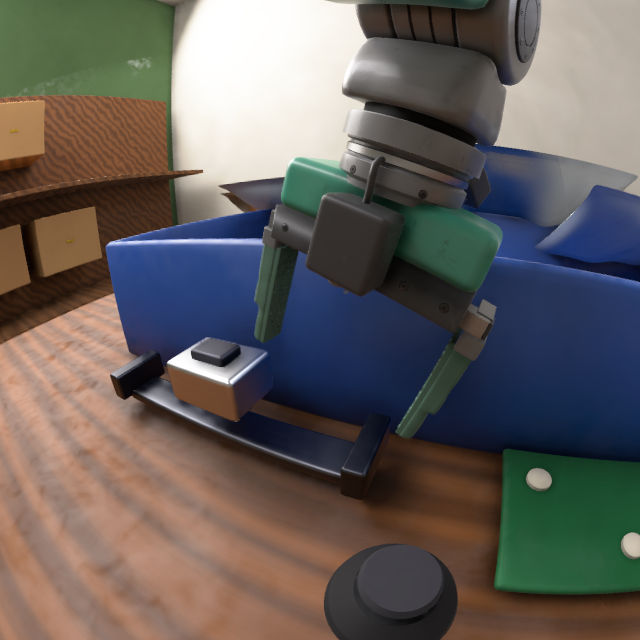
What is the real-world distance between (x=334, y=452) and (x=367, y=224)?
0.183 m

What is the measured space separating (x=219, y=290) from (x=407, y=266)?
21.6cm

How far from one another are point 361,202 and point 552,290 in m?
0.154

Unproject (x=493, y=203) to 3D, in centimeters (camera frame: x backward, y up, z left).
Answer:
(-62.9, 26.0, -38.7)

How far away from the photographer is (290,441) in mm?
251

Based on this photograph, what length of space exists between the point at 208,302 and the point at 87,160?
4.677 ft

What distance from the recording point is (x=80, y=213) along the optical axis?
3.273ft

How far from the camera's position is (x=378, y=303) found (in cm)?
24.3

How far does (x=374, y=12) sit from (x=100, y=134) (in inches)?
64.95

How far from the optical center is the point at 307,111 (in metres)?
1.251

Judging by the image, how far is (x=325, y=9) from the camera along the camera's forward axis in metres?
1.003

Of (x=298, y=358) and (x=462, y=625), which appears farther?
(x=298, y=358)

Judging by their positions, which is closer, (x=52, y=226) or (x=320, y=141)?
(x=52, y=226)

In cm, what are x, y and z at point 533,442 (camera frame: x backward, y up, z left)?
(-22.5, -10.5, -18.2)

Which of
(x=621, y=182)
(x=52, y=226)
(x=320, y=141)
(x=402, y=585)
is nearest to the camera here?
(x=402, y=585)

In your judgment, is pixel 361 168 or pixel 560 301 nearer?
pixel 361 168

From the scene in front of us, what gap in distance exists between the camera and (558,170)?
49.8 cm

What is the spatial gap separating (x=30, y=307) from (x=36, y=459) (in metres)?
1.221

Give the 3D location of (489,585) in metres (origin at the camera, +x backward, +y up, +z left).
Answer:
(-0.139, -0.168, -0.107)

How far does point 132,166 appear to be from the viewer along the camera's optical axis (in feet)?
4.421

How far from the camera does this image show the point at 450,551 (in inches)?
6.67

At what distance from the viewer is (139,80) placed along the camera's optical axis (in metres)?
1.258

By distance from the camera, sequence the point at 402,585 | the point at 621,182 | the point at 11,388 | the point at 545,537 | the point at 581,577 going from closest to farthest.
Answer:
the point at 402,585, the point at 581,577, the point at 545,537, the point at 11,388, the point at 621,182
